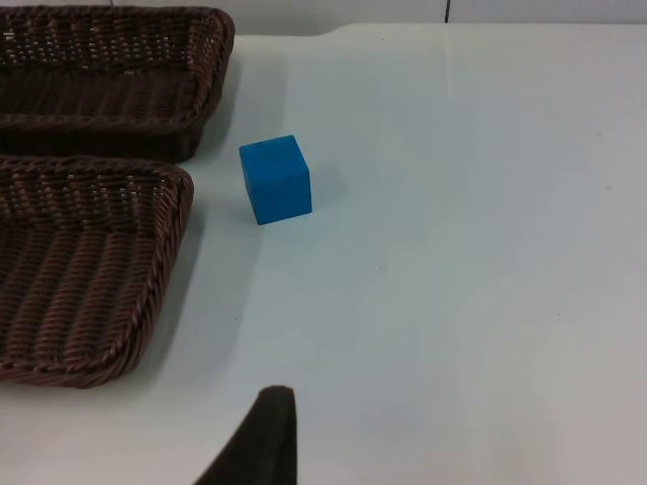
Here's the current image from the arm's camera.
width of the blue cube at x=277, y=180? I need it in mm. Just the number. 52
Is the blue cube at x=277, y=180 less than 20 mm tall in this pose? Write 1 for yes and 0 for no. 0
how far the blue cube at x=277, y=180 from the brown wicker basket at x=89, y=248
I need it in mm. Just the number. 161
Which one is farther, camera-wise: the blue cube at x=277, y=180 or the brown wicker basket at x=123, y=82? brown wicker basket
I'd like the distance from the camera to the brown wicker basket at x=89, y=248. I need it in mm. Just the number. 499
